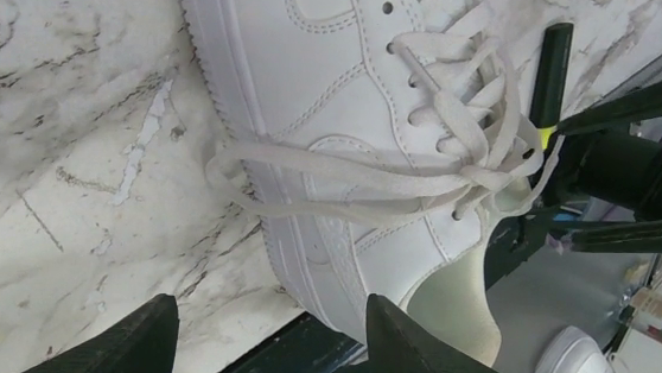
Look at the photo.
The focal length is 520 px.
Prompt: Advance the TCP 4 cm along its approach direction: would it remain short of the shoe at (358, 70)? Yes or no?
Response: yes

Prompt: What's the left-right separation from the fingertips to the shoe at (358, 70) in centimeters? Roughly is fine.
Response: right by 3 cm

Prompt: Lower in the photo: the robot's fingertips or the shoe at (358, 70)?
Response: the robot's fingertips

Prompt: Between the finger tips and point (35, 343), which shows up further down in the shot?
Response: point (35, 343)

